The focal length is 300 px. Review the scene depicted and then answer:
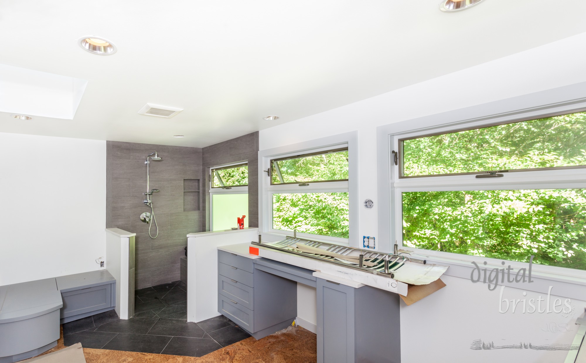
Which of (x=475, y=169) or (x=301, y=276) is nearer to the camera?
(x=475, y=169)

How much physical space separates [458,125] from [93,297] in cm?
422

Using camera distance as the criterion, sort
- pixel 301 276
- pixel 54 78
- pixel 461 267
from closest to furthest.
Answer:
pixel 461 267 → pixel 301 276 → pixel 54 78

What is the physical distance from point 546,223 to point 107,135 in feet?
15.1

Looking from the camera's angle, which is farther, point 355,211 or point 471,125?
point 355,211

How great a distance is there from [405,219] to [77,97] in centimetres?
305

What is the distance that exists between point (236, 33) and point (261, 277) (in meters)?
2.24

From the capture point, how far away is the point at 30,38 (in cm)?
150

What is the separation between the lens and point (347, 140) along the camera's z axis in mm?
2701

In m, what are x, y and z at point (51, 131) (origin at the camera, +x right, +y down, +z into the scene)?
(-2.95, -0.61, 3.61)

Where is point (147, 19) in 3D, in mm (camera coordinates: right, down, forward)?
(-669, -747, 1359)

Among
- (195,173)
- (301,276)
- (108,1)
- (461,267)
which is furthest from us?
(195,173)

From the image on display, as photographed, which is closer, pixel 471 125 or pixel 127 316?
pixel 471 125

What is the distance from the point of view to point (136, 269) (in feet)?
14.7

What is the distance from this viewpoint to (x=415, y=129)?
7.30 feet

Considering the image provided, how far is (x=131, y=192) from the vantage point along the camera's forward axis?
4445mm

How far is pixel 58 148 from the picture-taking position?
155 inches

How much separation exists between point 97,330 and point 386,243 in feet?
10.3

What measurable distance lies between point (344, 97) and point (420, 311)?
180 centimetres

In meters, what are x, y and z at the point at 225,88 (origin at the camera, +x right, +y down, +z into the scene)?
(-0.52, -0.72, 2.27)

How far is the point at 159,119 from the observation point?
3.16 m

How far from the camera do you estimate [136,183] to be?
448 centimetres

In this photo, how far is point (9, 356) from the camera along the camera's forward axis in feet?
8.42
